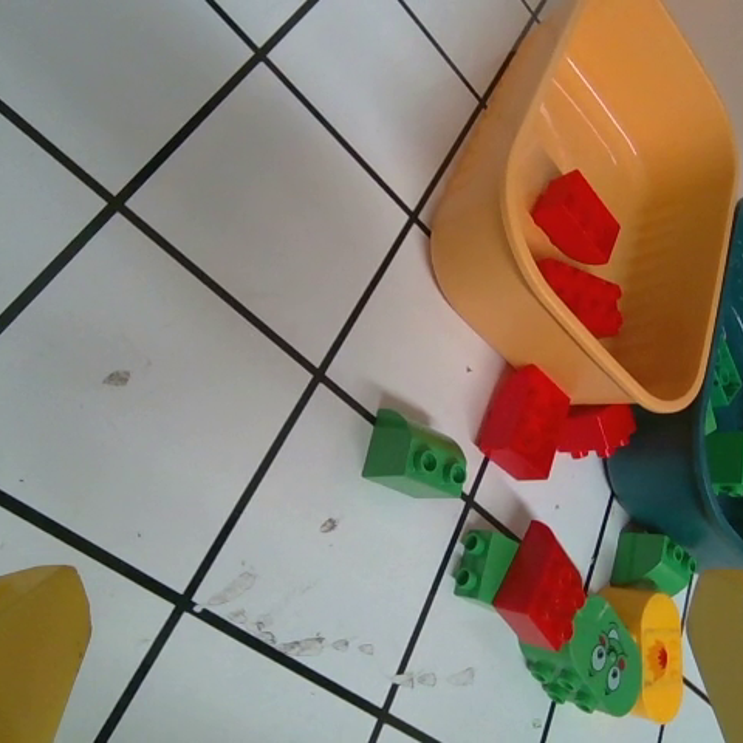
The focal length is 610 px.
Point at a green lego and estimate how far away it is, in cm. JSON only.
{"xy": [410, 460], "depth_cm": 24.0}
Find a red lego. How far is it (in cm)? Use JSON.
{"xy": [570, 209], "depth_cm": 34.2}
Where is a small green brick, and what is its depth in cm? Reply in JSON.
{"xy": [486, 558], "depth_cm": 27.4}
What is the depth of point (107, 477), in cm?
20.0
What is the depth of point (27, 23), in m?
0.207
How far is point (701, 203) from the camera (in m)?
0.388
